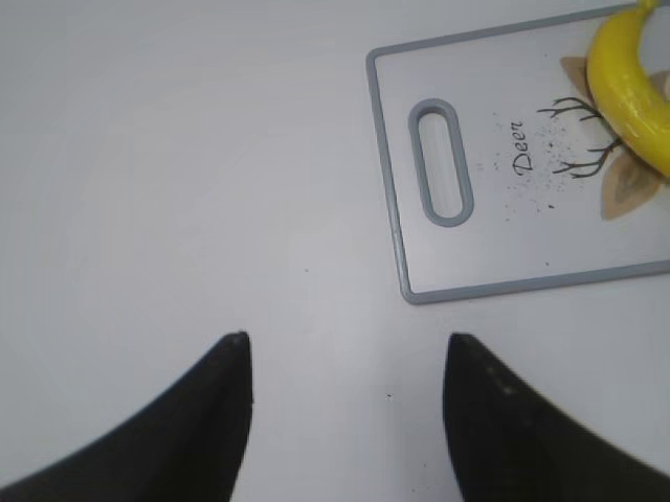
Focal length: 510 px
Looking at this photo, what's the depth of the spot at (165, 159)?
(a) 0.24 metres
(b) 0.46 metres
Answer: b
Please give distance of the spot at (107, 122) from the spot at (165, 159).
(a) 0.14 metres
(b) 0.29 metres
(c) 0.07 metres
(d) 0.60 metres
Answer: c
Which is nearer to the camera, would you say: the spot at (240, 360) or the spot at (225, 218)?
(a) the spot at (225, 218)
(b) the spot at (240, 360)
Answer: b
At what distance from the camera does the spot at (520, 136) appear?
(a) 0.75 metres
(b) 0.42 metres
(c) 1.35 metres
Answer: b
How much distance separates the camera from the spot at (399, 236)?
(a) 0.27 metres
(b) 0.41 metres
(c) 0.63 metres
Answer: b
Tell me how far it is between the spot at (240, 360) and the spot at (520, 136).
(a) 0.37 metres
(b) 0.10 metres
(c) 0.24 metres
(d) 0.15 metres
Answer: a
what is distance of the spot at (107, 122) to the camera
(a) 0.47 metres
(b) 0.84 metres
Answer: a
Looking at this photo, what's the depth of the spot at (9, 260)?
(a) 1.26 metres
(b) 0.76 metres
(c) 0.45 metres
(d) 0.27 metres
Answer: c
